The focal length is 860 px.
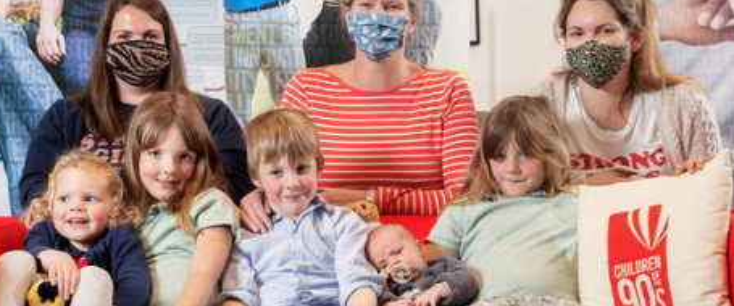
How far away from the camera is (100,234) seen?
6.94ft

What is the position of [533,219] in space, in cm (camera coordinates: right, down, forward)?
(42, 17, 218)

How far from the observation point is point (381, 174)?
8.61 feet

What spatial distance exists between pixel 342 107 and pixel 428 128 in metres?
0.28

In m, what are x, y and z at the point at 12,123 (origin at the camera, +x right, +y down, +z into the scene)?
(-1.48, -0.12, 3.58)

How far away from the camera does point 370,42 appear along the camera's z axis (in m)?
2.64

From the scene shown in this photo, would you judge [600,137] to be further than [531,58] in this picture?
No

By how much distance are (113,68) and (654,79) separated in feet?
5.24

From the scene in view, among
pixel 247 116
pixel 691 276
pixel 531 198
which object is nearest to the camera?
pixel 691 276

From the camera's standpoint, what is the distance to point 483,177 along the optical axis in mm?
2258

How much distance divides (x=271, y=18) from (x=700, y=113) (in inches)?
68.8

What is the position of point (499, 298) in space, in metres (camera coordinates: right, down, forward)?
(0.31, 0.34, 2.00)

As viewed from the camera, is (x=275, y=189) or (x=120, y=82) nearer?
(x=275, y=189)

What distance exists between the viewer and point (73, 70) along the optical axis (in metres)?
3.57

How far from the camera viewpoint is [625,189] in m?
2.06

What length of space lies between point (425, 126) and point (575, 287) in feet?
2.44

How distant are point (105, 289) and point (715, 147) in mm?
1799

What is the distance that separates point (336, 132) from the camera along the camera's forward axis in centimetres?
265

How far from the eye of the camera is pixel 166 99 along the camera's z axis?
7.27ft

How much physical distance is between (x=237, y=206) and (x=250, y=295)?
1.13ft

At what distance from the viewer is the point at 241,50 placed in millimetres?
3547

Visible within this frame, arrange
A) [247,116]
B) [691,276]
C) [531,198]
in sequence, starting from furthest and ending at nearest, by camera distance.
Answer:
[247,116] > [531,198] > [691,276]

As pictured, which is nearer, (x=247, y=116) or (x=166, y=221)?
(x=166, y=221)
